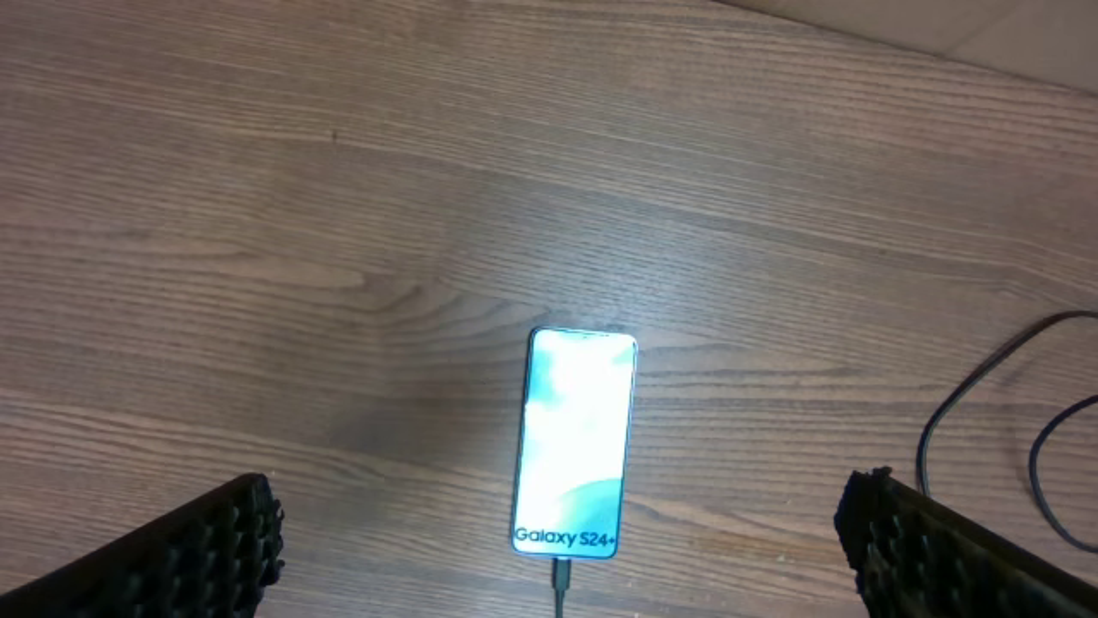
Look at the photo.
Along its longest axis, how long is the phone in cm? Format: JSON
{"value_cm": 15.7}
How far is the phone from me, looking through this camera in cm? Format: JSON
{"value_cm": 39.2}
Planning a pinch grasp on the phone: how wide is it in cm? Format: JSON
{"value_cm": 7.5}
